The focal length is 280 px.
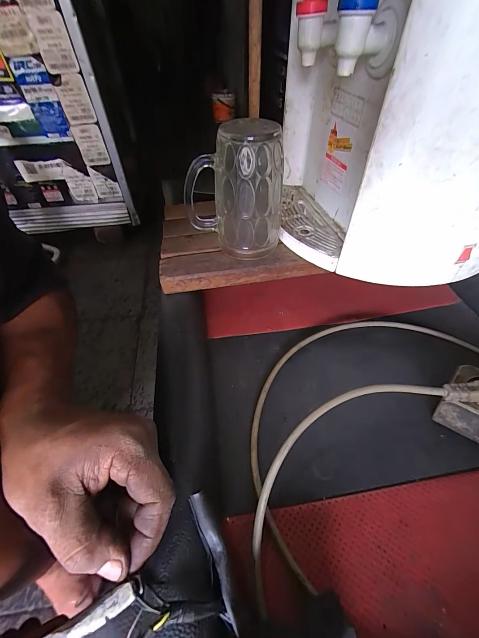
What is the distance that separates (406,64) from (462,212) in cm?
12.6

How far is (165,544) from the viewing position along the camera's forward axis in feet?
0.61

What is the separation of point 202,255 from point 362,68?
234 millimetres

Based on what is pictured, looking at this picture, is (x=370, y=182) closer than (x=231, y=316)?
Yes

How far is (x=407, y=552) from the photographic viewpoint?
0.21 m

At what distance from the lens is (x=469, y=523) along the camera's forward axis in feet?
0.73

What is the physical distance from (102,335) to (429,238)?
2.502ft

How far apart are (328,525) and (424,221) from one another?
27.0 cm

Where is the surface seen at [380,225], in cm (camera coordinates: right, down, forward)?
(13.3, -8.8, 26.9)

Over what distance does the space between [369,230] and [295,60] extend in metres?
0.22

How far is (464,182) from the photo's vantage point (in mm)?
229

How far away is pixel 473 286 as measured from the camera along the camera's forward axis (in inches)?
14.37

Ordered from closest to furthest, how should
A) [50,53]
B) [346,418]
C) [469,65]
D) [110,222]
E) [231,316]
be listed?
[469,65] < [346,418] < [231,316] < [50,53] < [110,222]

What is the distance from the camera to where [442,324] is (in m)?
0.36

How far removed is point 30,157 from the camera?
2.848ft

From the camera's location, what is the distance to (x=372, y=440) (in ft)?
0.87

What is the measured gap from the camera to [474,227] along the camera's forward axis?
0.846 feet

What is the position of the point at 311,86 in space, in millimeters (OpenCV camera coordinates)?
(88, -283, 346)

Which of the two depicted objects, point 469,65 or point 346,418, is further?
point 346,418

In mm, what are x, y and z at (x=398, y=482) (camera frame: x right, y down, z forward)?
(137, 142, 246)

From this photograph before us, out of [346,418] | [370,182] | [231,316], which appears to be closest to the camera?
[370,182]

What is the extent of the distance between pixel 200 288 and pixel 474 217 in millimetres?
276

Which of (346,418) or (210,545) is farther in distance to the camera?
(346,418)
